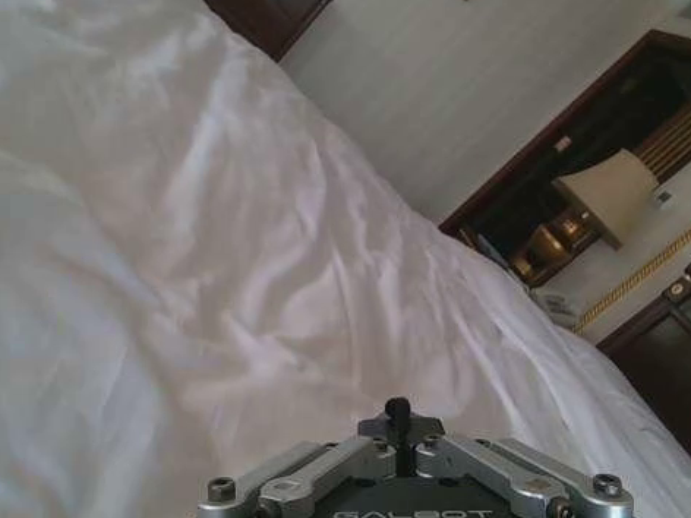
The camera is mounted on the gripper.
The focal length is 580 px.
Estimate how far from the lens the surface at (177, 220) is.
0.50 m
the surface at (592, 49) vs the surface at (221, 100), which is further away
The surface at (592, 49)
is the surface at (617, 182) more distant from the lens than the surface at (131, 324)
Yes
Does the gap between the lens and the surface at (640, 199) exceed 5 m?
No
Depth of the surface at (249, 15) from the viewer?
2.79 m
